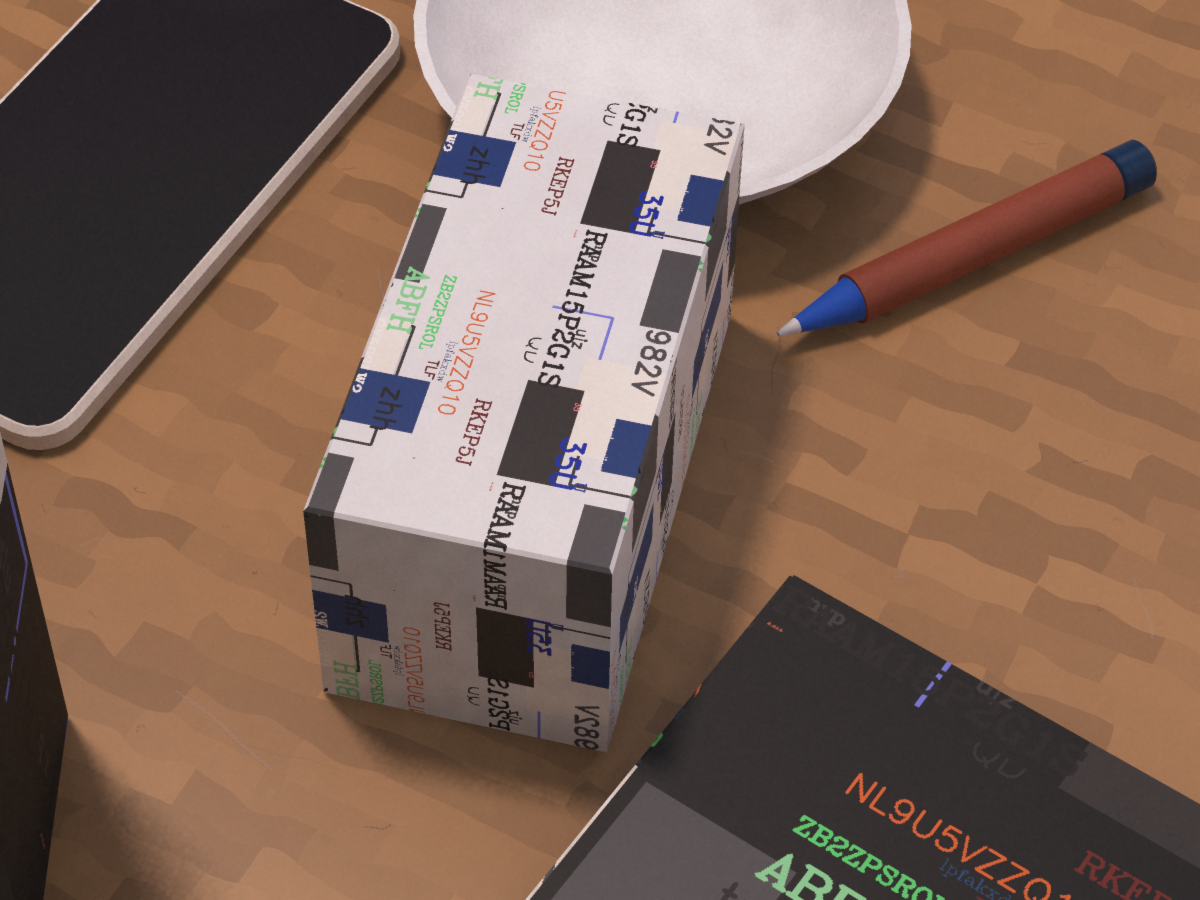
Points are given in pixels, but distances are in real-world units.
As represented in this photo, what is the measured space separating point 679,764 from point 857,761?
37 mm

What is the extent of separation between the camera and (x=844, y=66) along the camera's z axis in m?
0.745

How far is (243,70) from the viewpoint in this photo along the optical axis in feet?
2.454

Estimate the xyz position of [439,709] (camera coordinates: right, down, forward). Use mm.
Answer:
(-35, 56, 637)

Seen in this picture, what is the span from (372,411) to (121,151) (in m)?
0.158

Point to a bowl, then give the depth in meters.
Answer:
(691, 64), 0.757 meters

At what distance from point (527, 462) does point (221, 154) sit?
17.1 centimetres

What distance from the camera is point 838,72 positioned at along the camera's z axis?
745 mm

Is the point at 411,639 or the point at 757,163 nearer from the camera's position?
the point at 411,639

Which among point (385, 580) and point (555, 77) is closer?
point (385, 580)

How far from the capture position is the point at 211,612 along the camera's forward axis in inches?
25.84

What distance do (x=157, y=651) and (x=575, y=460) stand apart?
11.4 centimetres

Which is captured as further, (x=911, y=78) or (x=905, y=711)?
(x=911, y=78)

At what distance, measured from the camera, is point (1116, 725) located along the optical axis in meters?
0.641

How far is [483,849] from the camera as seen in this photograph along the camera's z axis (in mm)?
620

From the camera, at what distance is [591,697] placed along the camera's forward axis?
619 mm

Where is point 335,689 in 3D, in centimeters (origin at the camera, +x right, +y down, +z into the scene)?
(-5.7, 5.2, 64.1)

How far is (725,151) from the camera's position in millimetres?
651
